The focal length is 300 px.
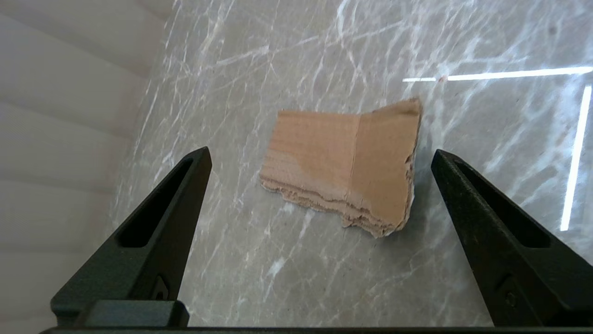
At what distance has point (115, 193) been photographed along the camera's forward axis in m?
0.35

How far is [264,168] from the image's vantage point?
0.20 m

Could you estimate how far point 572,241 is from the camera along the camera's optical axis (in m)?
0.10

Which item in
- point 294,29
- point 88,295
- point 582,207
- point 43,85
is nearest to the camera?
point 88,295

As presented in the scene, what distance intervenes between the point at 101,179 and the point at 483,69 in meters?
0.38

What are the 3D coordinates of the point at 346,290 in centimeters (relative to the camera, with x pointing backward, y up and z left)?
(-14.7, -5.8, -2.5)

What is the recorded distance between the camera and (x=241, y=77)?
0.25m

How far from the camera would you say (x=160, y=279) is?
0.07m

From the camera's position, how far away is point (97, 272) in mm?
66

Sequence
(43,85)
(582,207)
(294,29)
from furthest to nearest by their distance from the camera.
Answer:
(43,85), (294,29), (582,207)

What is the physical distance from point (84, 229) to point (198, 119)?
7.87 inches

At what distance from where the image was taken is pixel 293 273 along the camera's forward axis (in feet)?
0.55

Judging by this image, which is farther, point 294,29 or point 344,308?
point 294,29

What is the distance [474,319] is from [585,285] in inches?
2.32

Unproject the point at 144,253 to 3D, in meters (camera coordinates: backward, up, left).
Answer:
(-0.071, -0.019, 0.036)

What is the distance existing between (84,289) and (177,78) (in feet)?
1.01

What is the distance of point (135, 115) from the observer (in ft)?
1.22

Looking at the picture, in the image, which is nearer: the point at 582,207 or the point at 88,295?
the point at 88,295

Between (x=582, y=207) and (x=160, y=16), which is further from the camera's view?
(x=160, y=16)

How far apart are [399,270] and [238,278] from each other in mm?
106

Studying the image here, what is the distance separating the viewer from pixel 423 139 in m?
0.14

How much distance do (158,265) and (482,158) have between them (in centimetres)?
12.8

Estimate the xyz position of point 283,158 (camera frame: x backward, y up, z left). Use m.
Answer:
(-0.197, 0.009, 0.007)
